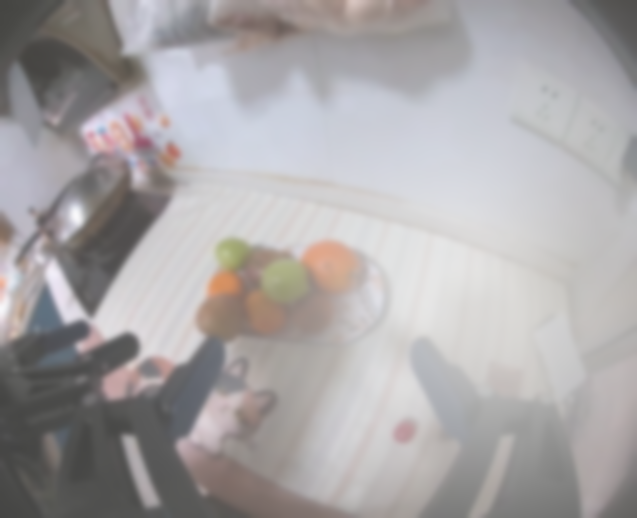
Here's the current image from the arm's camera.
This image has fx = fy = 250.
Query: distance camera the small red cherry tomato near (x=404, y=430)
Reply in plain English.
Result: Estimated at 24.7 centimeters.
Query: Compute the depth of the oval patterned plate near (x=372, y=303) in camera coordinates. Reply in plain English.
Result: 34.5 centimeters or so.
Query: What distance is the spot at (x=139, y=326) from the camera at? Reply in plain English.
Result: Around 38.7 centimeters.
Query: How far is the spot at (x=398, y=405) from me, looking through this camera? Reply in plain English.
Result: It's roughly 28.1 centimeters from the lens.
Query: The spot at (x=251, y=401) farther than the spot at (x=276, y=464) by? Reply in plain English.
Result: Estimated 5.2 centimeters.
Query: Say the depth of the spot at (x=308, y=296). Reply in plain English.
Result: It's roughly 31.9 centimeters from the lens.
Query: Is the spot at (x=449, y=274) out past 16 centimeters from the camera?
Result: Yes
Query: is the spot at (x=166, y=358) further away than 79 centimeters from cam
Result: No
